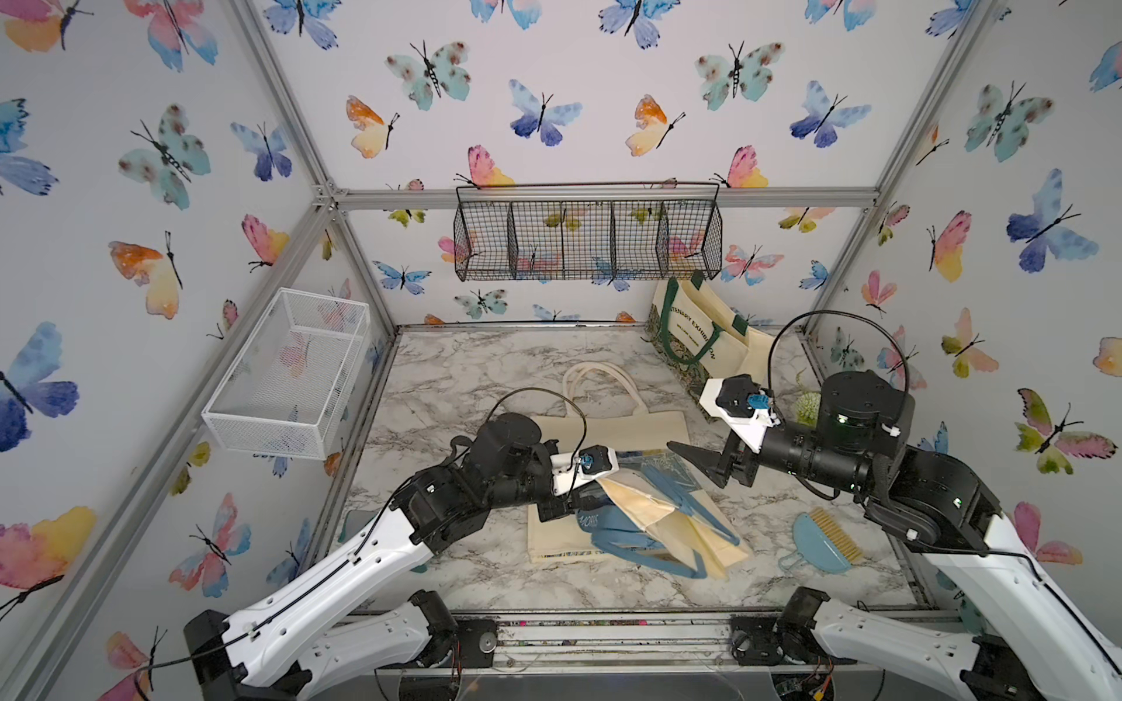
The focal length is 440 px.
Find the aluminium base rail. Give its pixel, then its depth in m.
(765, 642), 0.750 m
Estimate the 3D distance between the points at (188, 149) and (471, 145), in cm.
45.4
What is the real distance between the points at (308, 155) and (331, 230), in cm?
16.3
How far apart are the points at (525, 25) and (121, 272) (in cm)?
69.9
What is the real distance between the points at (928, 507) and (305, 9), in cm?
108.4
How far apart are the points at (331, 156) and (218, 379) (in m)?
0.533
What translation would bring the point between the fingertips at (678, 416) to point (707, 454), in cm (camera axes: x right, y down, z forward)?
1.5, 3.5, -7.0
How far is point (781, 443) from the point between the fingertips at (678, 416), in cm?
12.6
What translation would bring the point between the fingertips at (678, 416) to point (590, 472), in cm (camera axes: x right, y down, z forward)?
-11.1, 6.7, -1.4
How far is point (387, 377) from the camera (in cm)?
113.8
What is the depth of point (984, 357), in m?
0.723
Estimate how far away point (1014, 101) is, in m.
0.677
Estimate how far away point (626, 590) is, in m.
0.814
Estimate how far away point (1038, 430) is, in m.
0.638
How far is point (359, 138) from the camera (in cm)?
87.8
